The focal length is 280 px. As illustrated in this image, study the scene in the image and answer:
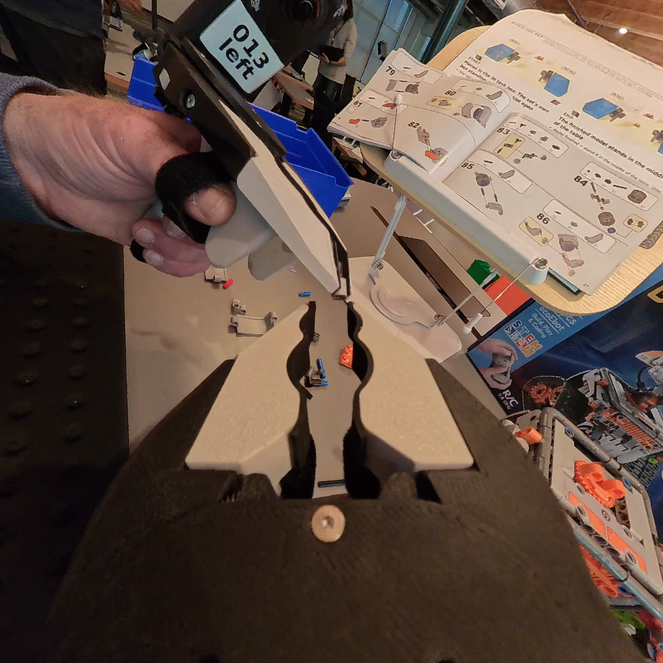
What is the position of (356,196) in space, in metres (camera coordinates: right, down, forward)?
(0.063, -0.342, 0.704)

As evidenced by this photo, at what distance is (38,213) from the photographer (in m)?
0.169

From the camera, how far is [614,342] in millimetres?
297

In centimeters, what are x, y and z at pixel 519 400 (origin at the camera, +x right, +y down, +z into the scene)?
(25.1, 9.2, 37.2)

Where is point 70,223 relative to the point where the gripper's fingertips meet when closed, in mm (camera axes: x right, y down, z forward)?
(-169, -55, 27)

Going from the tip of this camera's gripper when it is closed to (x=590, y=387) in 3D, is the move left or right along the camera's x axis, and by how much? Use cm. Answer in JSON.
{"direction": "right", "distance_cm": 29.0}

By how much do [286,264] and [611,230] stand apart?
1.052 ft

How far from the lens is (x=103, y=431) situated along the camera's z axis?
0.175 metres

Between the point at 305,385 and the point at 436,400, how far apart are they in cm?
21.4

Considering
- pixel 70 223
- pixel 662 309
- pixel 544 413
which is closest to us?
pixel 70 223

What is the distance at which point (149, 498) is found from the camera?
56 mm

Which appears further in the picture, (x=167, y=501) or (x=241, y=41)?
(x=241, y=41)

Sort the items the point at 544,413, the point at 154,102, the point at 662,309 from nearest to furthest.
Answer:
the point at 544,413
the point at 662,309
the point at 154,102

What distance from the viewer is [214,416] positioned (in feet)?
0.240

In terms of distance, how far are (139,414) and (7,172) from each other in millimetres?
161

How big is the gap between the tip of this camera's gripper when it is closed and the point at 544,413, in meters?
0.196

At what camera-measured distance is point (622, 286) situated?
26.6 centimetres

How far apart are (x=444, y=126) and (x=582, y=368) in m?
0.312

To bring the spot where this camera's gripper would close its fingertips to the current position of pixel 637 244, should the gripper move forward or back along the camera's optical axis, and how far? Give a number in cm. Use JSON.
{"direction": "forward", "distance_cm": 11.1}

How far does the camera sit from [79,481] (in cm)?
15.5

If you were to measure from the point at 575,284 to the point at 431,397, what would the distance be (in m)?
0.281

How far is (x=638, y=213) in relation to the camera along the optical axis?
26.8cm

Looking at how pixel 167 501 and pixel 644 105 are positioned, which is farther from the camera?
pixel 644 105

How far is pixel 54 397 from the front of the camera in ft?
0.573

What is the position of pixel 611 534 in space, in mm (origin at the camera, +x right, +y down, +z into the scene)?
(164, 119, 163)

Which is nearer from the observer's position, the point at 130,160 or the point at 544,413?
the point at 130,160

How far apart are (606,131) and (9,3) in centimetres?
219.3
